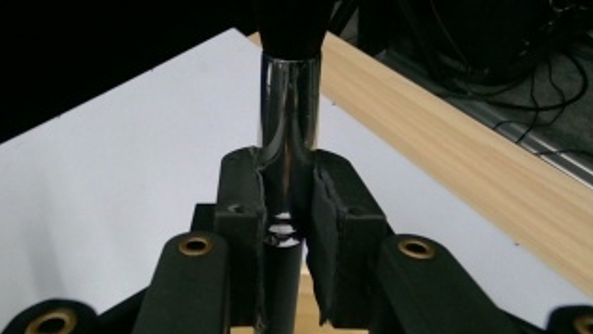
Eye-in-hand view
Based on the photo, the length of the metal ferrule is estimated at 40 millimeters.
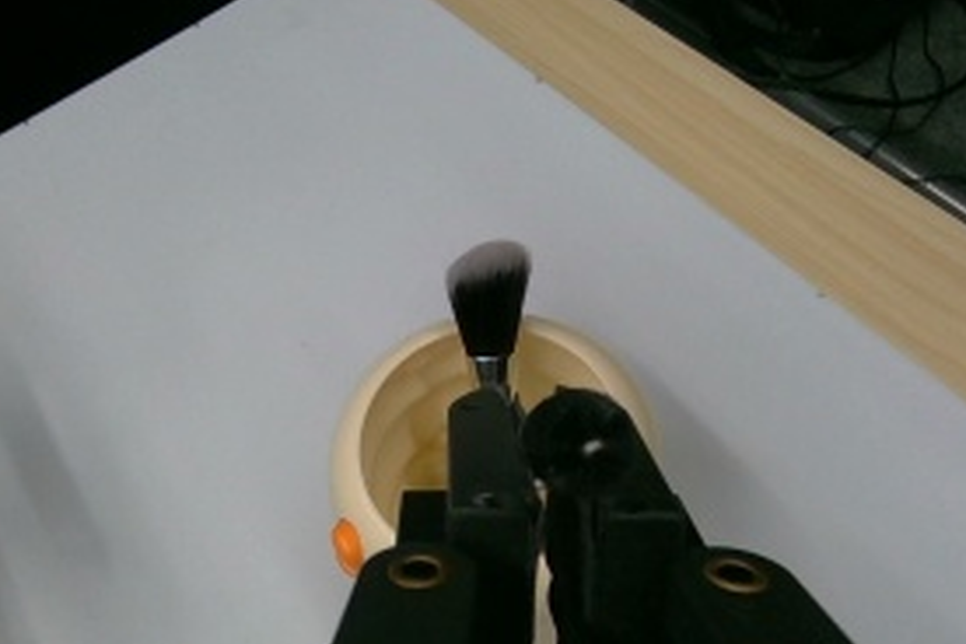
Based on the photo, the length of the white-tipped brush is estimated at 39 millimeters.
